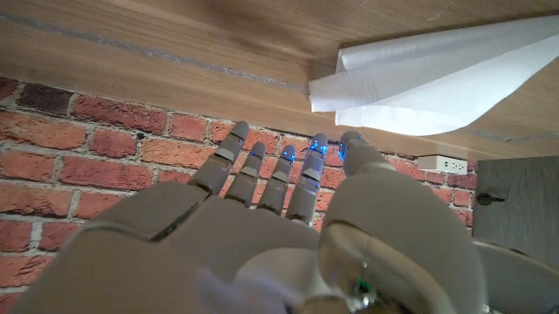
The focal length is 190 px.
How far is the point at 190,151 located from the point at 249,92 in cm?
26.3

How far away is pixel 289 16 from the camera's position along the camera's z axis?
18.4cm

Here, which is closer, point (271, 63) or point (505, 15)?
point (505, 15)

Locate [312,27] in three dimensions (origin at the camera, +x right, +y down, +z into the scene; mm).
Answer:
(29, -126, 194)

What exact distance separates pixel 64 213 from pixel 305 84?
0.592 metres

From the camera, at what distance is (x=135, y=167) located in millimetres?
482

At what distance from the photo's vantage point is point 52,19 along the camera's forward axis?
22.7 centimetres

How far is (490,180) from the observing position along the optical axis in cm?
152.2

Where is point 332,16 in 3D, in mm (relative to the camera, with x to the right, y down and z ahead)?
(45, -125, 178)

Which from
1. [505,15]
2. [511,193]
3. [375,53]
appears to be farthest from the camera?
[511,193]

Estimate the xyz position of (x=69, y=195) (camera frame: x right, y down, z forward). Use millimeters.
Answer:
(-490, 68, 445)

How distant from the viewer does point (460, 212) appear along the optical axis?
2.581 ft

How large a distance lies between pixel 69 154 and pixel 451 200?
1217 mm

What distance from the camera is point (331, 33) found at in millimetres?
197

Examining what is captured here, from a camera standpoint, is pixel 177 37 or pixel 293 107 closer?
pixel 177 37

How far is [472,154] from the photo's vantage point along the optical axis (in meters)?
0.598

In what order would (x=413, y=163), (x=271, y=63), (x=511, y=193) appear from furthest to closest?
(x=511, y=193)
(x=413, y=163)
(x=271, y=63)

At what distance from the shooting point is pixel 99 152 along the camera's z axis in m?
0.462

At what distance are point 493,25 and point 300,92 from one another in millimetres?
225

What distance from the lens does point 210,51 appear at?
0.249 metres

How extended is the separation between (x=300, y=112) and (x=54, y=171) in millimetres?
566

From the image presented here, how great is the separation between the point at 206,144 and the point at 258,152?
1.370 ft
